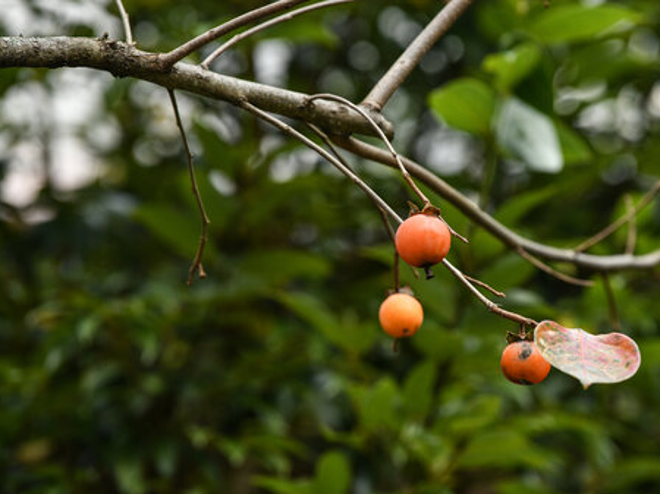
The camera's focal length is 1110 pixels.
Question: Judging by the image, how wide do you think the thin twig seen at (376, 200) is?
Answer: 3 mm

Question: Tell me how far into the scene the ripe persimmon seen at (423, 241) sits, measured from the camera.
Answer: 414 mm

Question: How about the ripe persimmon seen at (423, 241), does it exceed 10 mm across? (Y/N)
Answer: Y

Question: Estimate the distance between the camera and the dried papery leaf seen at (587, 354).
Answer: 404 mm

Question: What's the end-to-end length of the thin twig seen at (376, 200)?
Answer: 147 mm

